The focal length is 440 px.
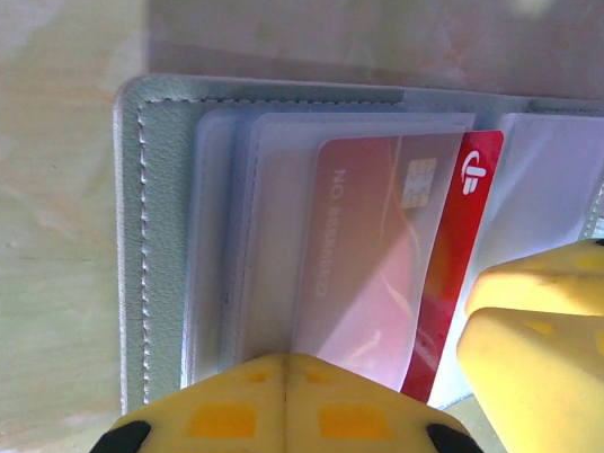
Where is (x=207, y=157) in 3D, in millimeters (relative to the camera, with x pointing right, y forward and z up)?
(-15, 70, 11)

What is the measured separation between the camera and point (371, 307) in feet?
0.33

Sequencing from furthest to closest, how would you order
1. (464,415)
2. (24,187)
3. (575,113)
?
(464,415)
(575,113)
(24,187)

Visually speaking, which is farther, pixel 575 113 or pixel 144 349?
pixel 575 113

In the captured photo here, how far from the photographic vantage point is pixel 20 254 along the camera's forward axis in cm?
6.7

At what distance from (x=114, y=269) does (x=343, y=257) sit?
44mm

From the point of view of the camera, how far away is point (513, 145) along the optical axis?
0.11 metres

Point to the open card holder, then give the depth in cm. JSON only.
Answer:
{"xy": [162, 233], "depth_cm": 7.3}

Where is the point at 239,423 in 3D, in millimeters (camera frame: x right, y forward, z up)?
(-9, 67, -30)

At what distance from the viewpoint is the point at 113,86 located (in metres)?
0.07

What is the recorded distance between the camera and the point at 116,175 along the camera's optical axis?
0.07 m

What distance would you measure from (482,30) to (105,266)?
96mm

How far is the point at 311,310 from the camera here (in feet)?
0.30

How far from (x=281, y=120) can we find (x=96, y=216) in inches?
1.35

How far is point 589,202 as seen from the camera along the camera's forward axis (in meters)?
0.15

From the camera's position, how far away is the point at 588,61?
130 mm

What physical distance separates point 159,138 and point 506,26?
0.09 m

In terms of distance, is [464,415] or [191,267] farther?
[464,415]
